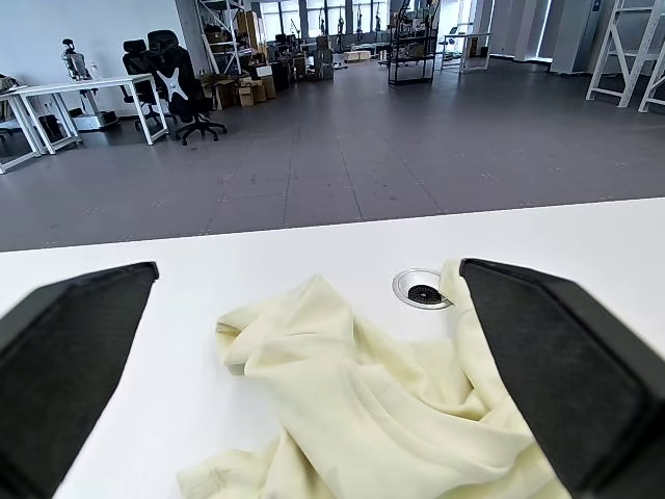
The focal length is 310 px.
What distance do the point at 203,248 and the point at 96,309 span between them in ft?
1.355

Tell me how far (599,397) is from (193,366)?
29.4 centimetres

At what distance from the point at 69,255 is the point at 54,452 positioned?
0.538 meters

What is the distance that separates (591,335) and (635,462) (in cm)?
1.8

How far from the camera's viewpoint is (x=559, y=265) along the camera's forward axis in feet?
1.168

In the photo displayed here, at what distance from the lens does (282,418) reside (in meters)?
0.233

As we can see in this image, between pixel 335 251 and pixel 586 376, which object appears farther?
pixel 335 251

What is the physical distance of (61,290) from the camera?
0.062m

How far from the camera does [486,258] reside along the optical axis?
0.378 meters

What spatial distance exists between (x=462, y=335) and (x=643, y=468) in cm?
25.1

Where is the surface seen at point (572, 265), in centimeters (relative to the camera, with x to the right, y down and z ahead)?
(27.0, 0.2, 35.5)

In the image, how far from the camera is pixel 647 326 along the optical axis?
10.79 inches

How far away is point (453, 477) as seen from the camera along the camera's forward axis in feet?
0.619

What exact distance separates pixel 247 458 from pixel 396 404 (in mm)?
109

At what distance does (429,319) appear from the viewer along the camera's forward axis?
1.000 ft

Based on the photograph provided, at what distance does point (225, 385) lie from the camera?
0.862ft

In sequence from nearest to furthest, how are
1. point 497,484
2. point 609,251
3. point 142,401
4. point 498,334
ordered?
point 498,334
point 497,484
point 142,401
point 609,251

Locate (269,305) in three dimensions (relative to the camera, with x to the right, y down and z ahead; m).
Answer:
(-0.068, 0.045, 0.341)

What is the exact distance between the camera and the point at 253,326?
0.314 m

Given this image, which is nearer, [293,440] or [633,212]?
[293,440]

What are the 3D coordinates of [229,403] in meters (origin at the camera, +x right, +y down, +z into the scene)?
(-0.081, 0.110, 0.249)

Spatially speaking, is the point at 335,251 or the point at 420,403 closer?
the point at 420,403

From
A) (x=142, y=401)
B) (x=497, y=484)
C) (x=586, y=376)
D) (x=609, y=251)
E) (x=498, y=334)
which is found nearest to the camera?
(x=586, y=376)
